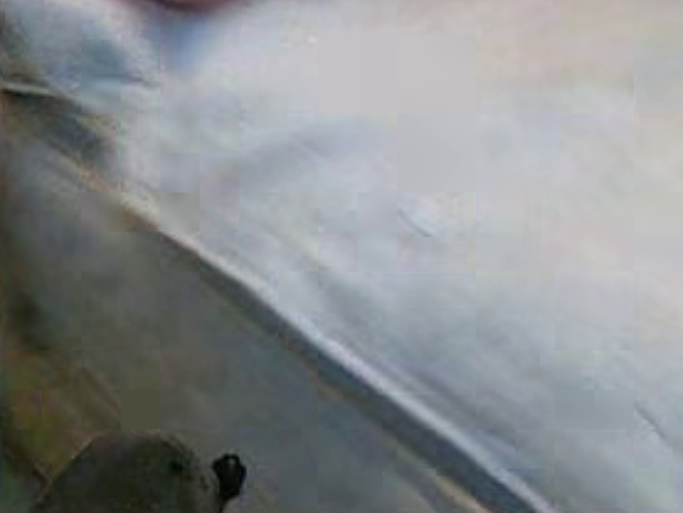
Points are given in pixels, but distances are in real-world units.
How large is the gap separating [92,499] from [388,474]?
15.32 inches

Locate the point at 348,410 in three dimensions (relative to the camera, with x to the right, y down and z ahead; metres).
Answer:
(0.004, 0.073, 0.475)

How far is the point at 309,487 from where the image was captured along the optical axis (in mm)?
545

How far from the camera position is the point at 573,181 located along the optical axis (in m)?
0.483

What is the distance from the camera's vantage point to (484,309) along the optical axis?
433mm

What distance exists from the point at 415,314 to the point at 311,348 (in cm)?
5.8

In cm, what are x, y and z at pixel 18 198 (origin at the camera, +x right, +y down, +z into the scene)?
(-25.6, -4.3, 85.9)

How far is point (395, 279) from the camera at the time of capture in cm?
47.0

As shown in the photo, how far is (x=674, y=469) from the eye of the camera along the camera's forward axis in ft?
1.129

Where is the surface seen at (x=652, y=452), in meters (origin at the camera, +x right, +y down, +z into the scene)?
(0.114, 0.072, 0.353)

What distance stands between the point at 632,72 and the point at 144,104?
0.304 m

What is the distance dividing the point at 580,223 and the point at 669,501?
15.4 centimetres

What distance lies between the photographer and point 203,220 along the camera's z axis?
57.4 cm

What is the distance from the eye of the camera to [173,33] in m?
0.706

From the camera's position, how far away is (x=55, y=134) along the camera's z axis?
752 millimetres

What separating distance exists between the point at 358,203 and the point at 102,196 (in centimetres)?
23.6

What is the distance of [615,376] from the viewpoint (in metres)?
0.380
